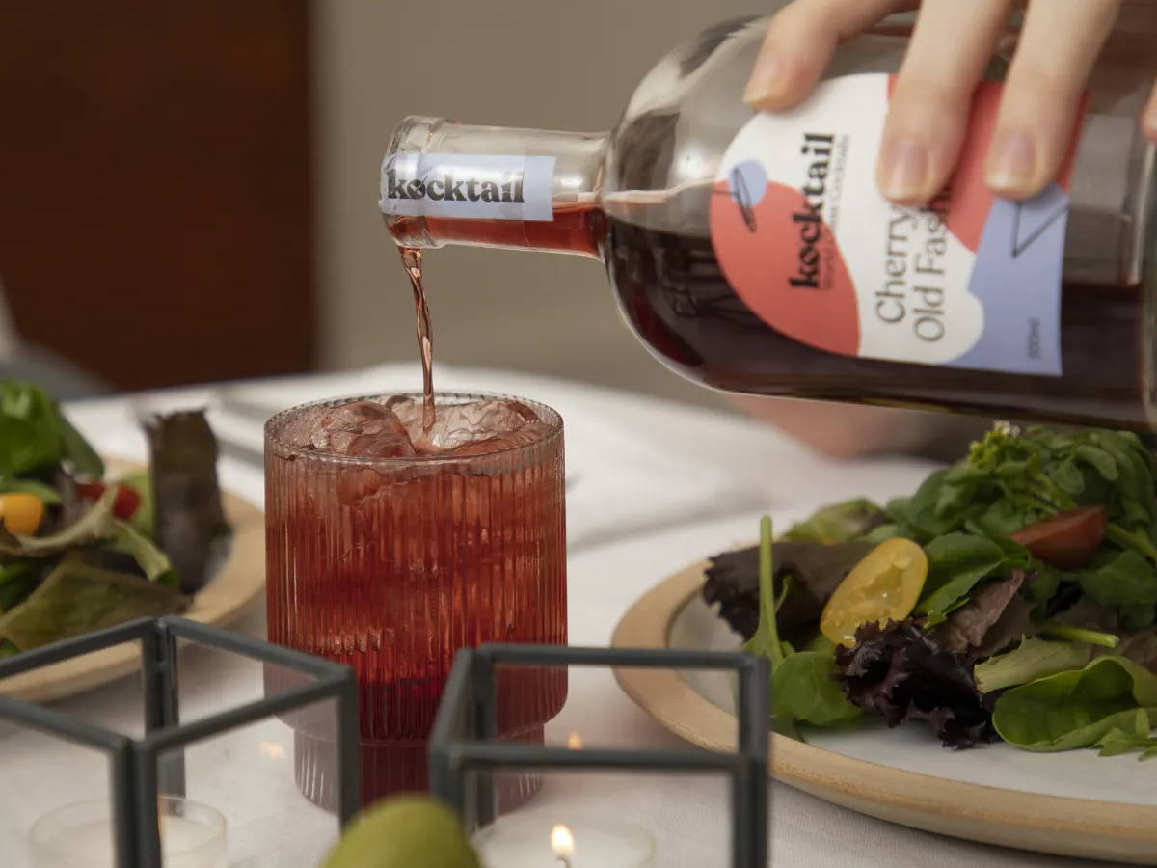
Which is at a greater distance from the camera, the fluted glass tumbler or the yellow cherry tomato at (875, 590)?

The yellow cherry tomato

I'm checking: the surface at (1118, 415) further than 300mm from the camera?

Yes

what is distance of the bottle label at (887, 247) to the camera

574mm

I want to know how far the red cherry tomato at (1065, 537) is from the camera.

705mm

